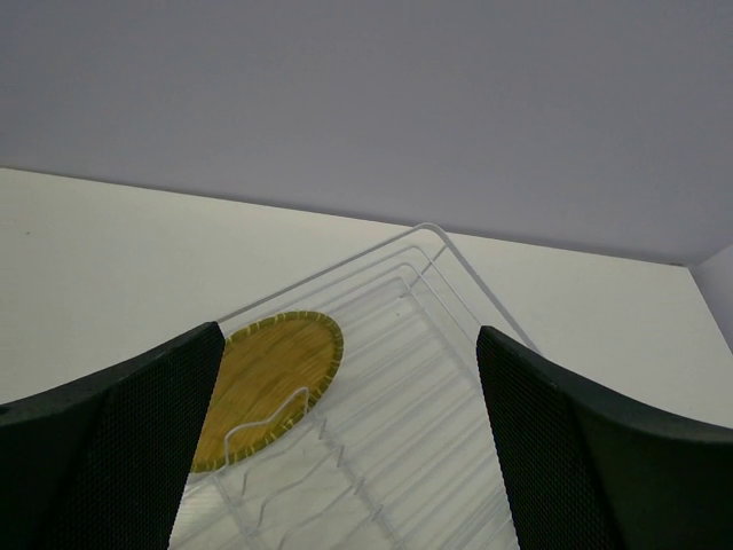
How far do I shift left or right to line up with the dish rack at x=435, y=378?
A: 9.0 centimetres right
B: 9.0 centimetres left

A

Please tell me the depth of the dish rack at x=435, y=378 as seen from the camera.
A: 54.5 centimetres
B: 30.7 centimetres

A

